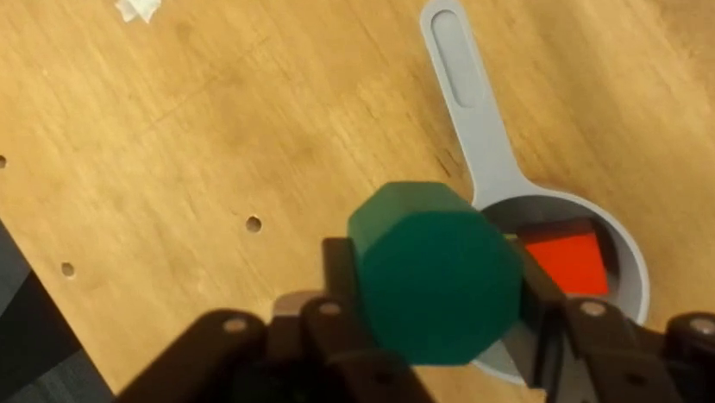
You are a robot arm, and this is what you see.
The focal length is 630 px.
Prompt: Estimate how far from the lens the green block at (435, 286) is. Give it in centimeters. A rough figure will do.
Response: 14 cm from the camera.

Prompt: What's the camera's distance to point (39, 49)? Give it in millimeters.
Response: 362 mm, roughly.

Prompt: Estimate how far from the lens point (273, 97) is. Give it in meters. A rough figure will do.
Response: Maybe 0.34 m.

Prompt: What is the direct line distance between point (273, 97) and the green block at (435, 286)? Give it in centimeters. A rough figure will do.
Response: Around 22 cm.

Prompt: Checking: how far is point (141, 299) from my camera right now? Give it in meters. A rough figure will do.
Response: That's 0.38 m.

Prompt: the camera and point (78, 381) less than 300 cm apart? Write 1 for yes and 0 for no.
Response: 1

